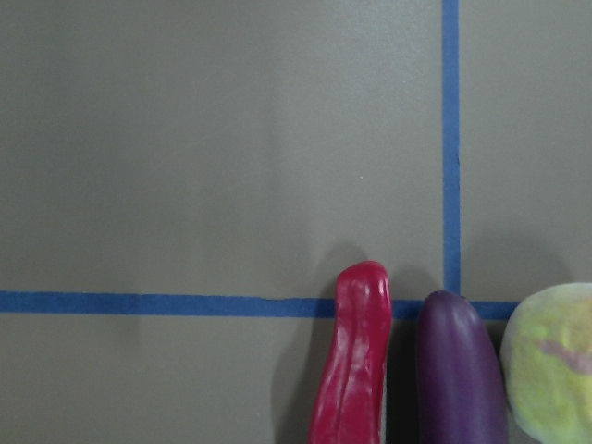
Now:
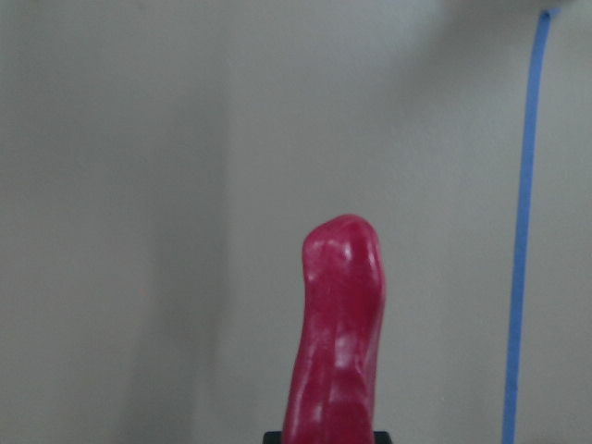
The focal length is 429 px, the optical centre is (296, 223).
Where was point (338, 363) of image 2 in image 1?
moved
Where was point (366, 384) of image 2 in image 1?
moved
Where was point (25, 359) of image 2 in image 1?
out of view
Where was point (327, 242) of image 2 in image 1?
moved
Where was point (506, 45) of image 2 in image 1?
out of view
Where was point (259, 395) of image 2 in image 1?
[122, 185]
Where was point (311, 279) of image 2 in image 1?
moved
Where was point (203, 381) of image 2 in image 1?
[47, 170]
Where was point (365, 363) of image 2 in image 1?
moved
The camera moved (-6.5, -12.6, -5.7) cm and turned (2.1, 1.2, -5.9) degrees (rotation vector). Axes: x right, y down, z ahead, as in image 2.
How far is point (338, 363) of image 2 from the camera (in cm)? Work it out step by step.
In image 1: it moved, so can't triangulate
Depth ≈ 13.5 cm
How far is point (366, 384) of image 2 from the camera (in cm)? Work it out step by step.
In image 1: it moved, so can't triangulate
Depth ≈ 13.5 cm
